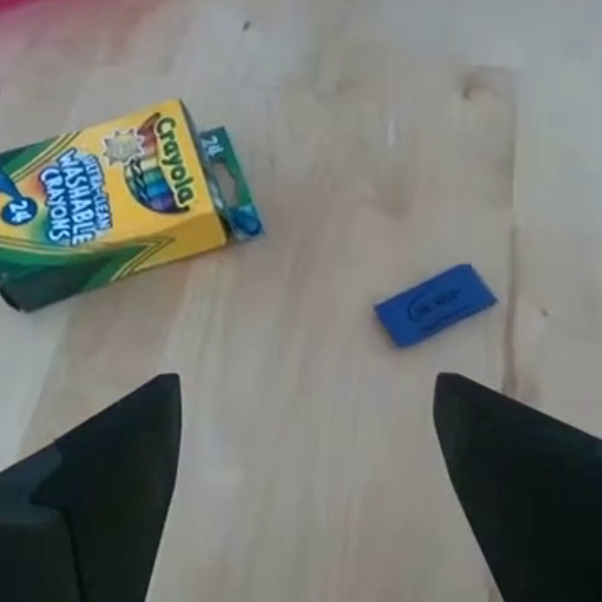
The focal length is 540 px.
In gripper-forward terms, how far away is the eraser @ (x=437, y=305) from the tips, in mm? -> About 117 millimetres
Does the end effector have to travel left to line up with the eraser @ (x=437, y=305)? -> No
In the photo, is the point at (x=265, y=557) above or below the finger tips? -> Below
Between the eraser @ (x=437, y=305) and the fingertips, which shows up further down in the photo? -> The fingertips
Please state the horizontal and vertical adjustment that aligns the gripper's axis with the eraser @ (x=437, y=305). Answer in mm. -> Right: 63 millimetres, then down: 22 millimetres
